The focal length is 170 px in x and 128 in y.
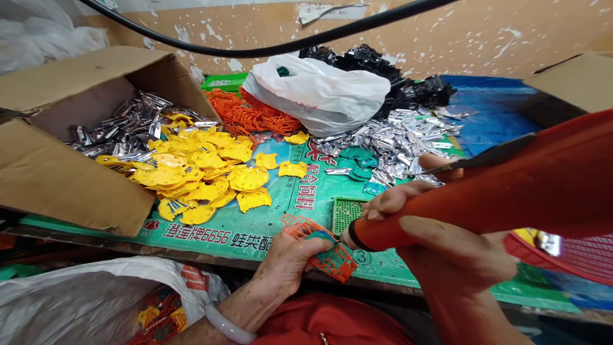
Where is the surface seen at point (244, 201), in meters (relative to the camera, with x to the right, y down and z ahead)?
(-0.130, 0.080, 0.355)

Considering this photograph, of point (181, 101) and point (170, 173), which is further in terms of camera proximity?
point (181, 101)

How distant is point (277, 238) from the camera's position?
24.8 centimetres

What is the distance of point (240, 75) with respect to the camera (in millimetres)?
743

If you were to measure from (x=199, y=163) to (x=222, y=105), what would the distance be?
0.258 metres

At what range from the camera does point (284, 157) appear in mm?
459

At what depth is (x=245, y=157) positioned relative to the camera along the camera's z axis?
0.403 m

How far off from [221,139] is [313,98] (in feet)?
0.858

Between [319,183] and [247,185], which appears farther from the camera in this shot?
[319,183]

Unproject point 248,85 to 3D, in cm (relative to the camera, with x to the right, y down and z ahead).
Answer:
(-16.6, -32.8, 47.3)

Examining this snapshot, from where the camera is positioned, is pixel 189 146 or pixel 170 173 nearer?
pixel 170 173

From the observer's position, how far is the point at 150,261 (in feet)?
0.857

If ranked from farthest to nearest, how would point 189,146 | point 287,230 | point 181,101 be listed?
1. point 181,101
2. point 189,146
3. point 287,230

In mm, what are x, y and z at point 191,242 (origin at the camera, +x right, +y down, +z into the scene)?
(-208, 168, 299)

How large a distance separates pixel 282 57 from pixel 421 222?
49.7 cm

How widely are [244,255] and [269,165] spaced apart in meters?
0.253

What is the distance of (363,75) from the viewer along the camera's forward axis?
387 millimetres

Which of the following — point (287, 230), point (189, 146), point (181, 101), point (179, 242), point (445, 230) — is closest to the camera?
point (445, 230)

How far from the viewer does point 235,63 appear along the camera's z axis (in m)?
0.704

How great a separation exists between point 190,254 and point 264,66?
524 millimetres

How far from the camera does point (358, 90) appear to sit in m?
0.375

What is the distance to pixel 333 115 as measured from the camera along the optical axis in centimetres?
41.8

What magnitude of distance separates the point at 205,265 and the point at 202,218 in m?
0.160
